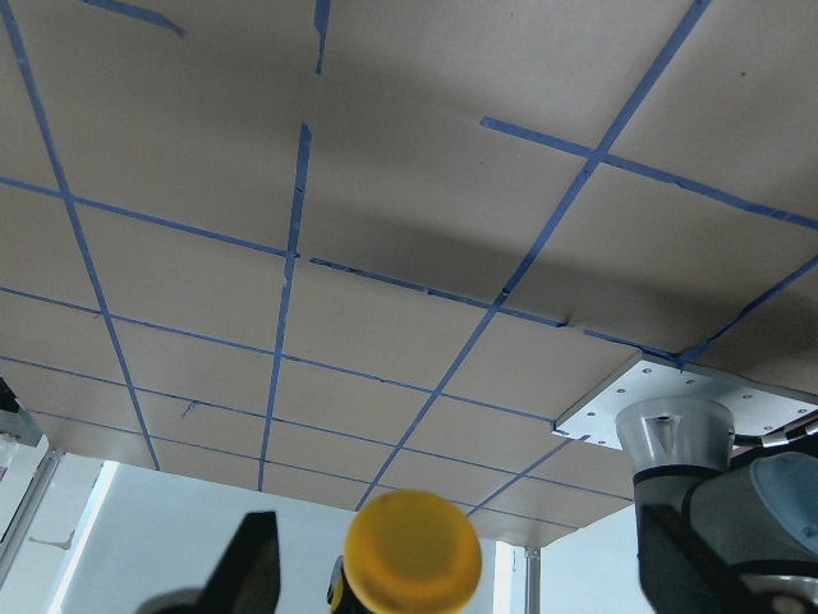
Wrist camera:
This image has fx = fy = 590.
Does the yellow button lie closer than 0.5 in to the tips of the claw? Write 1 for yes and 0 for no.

0

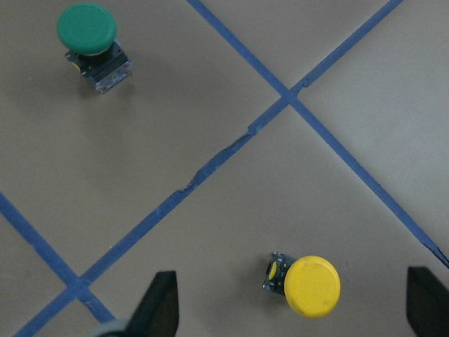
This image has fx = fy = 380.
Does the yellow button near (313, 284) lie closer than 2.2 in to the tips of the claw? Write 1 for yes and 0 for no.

0

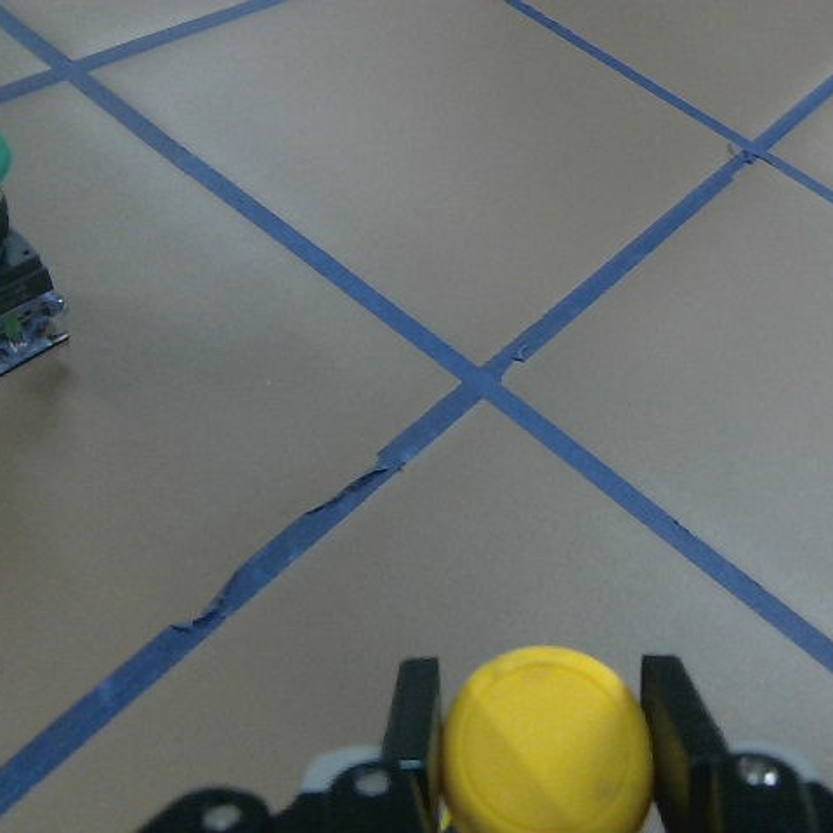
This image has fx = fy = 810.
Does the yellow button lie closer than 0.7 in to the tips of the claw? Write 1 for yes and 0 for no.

0

